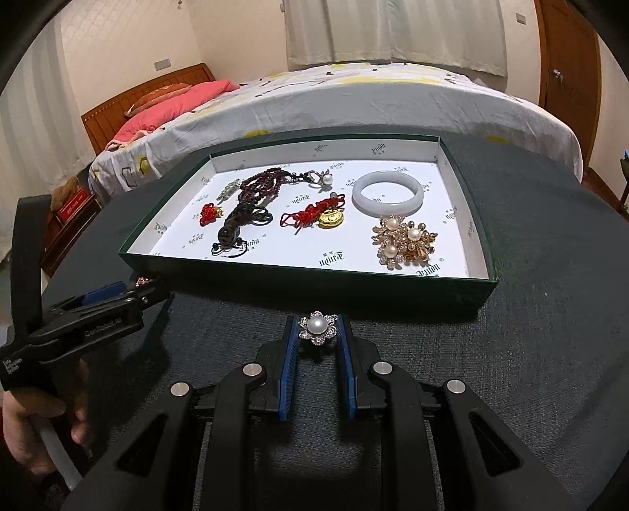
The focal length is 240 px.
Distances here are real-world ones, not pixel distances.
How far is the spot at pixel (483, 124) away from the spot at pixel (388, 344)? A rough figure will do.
50 cm.

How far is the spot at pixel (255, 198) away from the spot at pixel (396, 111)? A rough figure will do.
38 cm.

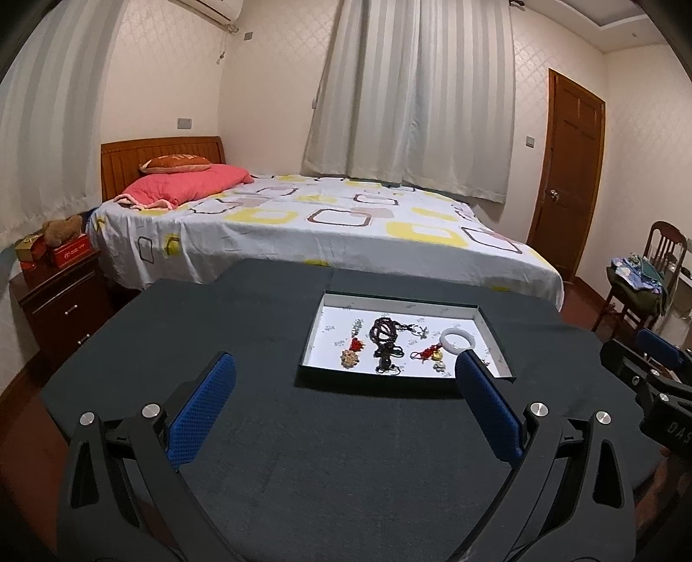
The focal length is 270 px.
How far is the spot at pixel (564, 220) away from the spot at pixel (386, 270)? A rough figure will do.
229 cm.

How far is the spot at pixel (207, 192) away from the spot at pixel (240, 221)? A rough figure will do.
64 cm.

